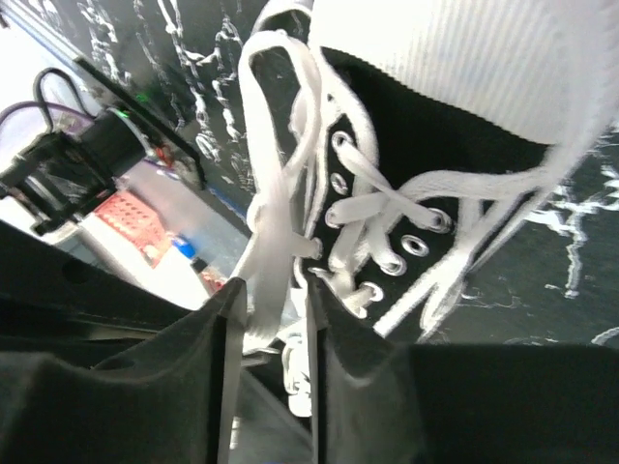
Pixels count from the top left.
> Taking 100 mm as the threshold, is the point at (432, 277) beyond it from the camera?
Yes.
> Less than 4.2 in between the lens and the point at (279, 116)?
No.
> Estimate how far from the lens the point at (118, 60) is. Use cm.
About 37.4 cm.
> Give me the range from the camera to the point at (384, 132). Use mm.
About 130 mm.
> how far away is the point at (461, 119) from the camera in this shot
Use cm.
About 10.8 cm.
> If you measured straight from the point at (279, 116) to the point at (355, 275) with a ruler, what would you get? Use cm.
About 12.4 cm.
